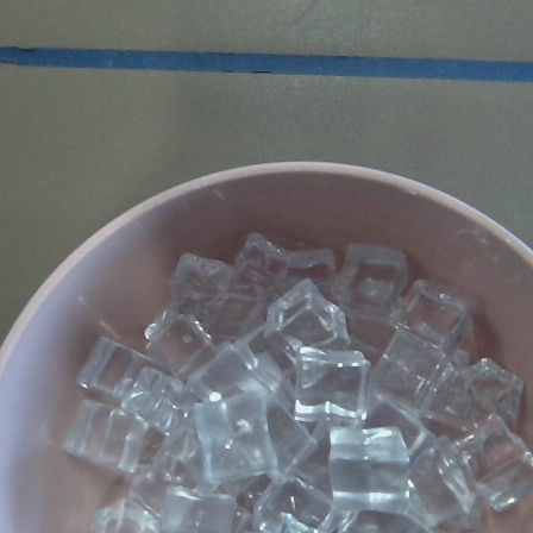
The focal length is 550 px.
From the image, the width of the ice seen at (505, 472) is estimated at 0.9 in.
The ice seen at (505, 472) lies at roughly 7.8 in from the camera.
